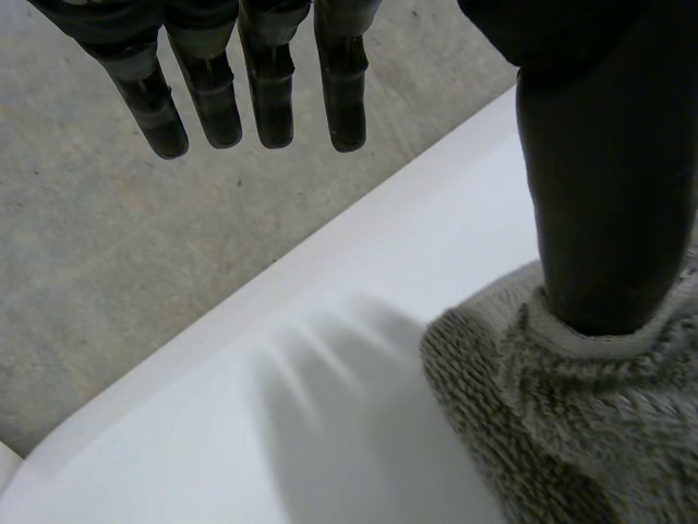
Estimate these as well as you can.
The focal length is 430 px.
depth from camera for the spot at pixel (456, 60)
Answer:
22.6 in
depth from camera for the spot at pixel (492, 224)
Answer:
11.7 in
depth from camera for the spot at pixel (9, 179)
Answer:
16.4 in
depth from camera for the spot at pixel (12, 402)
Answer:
17.6 in
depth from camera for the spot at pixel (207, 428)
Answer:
10.8 in
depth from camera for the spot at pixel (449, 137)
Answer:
22.1 in
